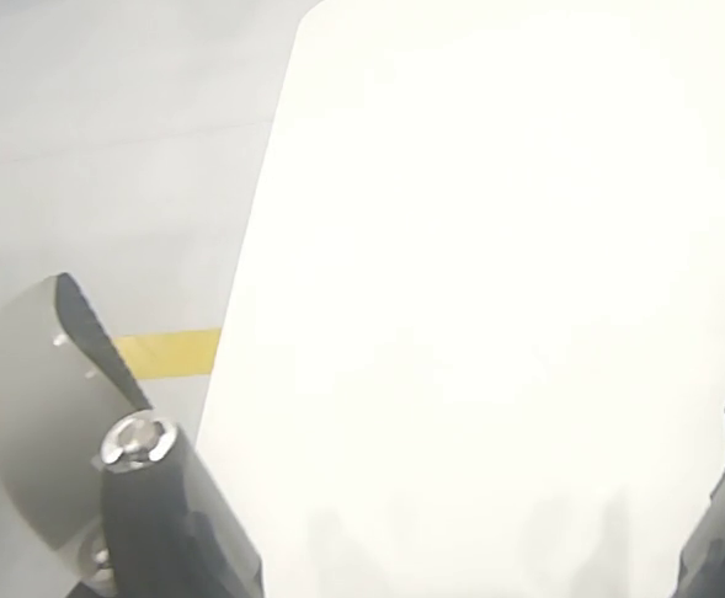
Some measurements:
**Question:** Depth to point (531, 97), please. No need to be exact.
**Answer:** 39 cm

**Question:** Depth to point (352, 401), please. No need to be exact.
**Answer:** 30 cm

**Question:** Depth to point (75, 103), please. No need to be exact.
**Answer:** 204 cm

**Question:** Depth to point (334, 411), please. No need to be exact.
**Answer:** 30 cm

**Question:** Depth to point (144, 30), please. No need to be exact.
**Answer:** 218 cm

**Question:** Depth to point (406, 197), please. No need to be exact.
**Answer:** 37 cm

